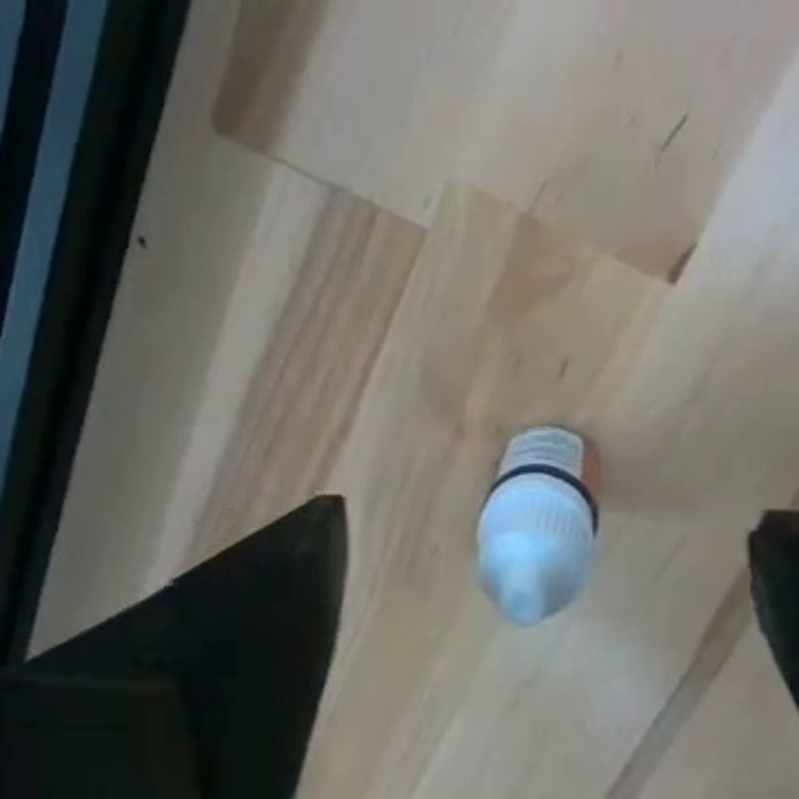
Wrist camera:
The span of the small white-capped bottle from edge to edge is 2 cm.
